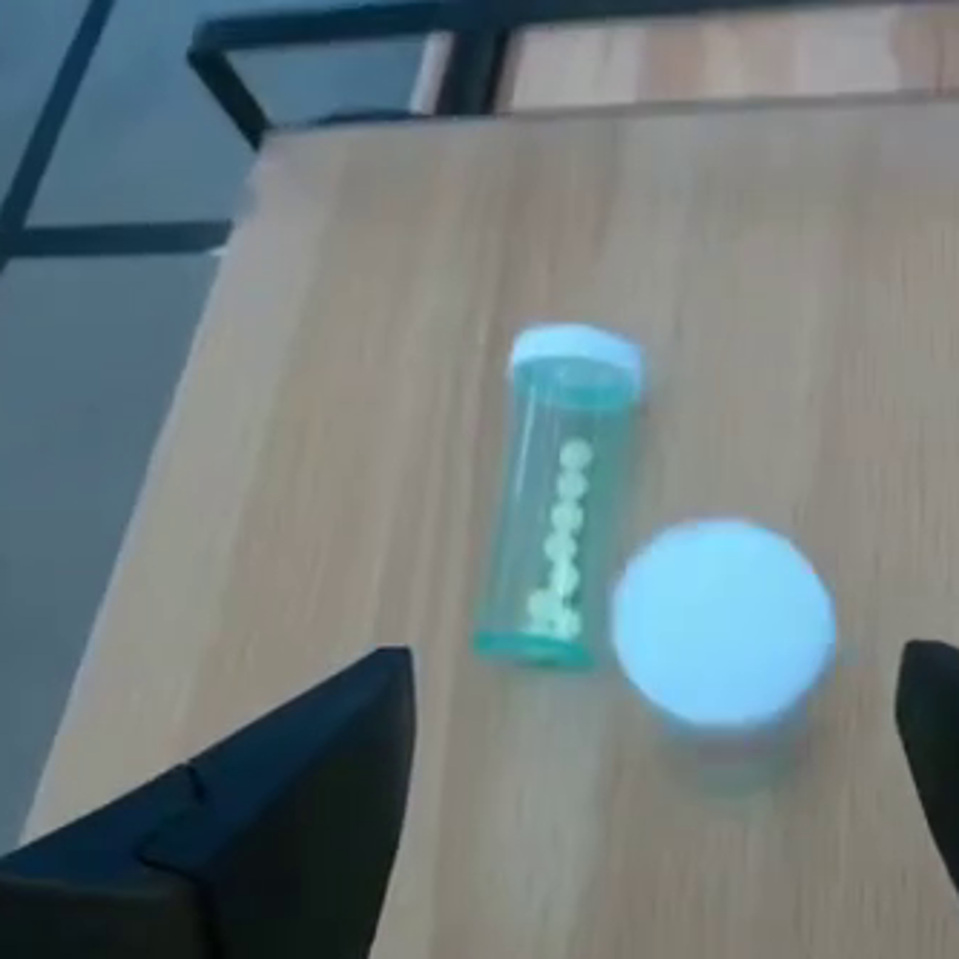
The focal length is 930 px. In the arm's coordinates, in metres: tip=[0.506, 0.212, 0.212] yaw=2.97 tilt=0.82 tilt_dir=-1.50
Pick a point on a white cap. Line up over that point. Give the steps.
White cap: at (722, 607)
Going straight down, the gripper lands at: (661, 696)
Error right in the image ≈ 0.008 m
Error up in the image ≈ 0.012 m
Image right, in the arm's axes = (cos(yaw), sin(yaw)) = (cos(2.97), sin(2.97)) = (-0.985, 0.171)
Image up, in the arm's axes = (-sin(yaw), cos(yaw)) = (-0.171, -0.985)
Move = error right × image right + error up × image up = 0.008 × (-0.985, 0.171) + 0.012 × (-0.171, -0.985) = (-0.010, -0.010) m
Goal = tip + move = (0.506, 0.212) + (-0.010, -0.010) = (0.496, 0.202) m
Distance to move = √((-0.010)² + (-0.010)²) = 0.014 m
Lined up before the move (within 0.02 m)? 0.014 < 0.02, so yes
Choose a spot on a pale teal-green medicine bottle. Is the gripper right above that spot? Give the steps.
Pale teal-green medicine bottle: at (575, 363)
Going straight down, the gripper lands at: (661, 696)
Error right in the image ≈ -0.019 m
Error up in the image ≈ 0.074 m
Image right, in the arm's axes = (cos(yaw), sin(yaw)) = (cos(2.97), sin(2.97)) = (-0.985, 0.171)
Image up, in the arm's axes = (-sin(yaw), cos(yaw)) = (-0.171, -0.985)
Move = error right × image right + error up × image up = -0.019 × (-0.985, 0.171) + 0.074 × (-0.171, -0.985) = (0.006, -0.076) m
Goal = tip + move = (0.506, 0.212) + (0.006, -0.076) = (0.512, 0.136) m
Distance to move = √(0.006² + (-0.076)²) = 0.076 m
Lined up (within 0.02 m)? 0.076 ≥ 0.02, so no
